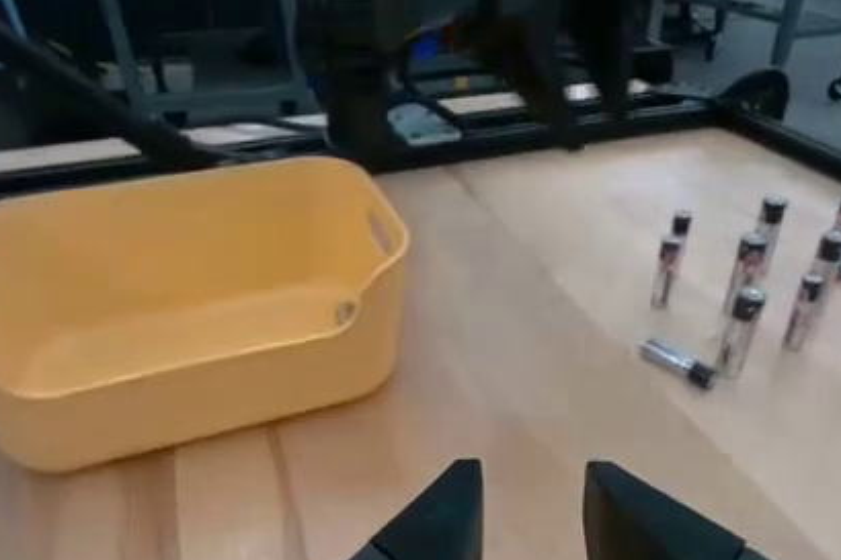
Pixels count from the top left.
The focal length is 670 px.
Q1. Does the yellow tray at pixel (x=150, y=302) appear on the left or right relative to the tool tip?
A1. Left.

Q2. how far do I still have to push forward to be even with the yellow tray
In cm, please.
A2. 27.7 centimetres.

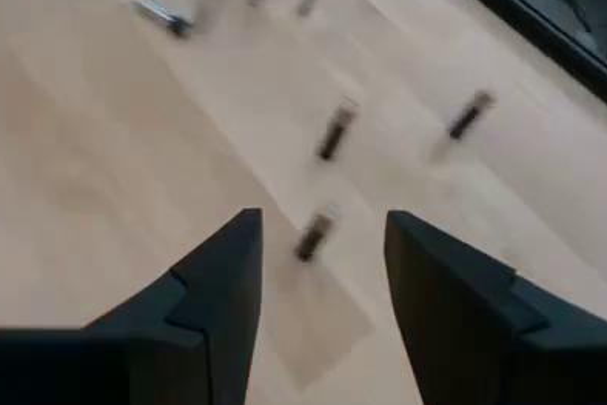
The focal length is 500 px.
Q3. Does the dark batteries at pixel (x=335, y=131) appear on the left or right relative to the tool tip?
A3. Right.

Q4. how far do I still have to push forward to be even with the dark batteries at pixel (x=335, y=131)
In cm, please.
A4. 16.5 centimetres.

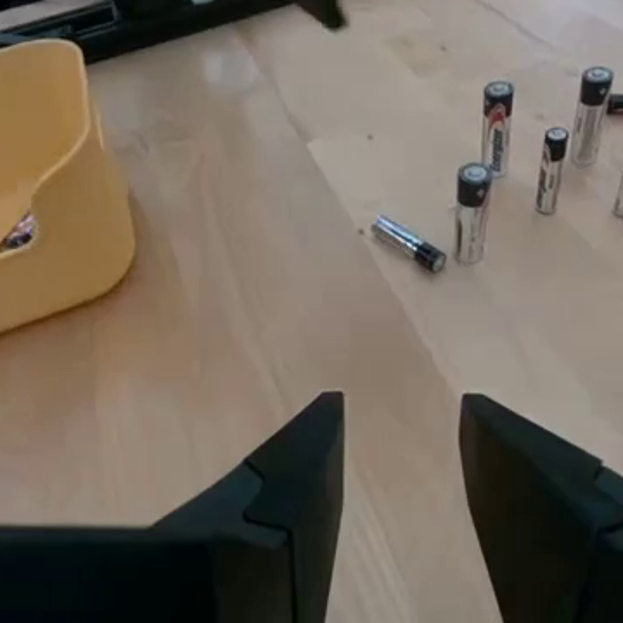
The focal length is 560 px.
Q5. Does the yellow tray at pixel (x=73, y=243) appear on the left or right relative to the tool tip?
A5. Left.

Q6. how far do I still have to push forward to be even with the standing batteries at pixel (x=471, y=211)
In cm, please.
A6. 14.4 centimetres.

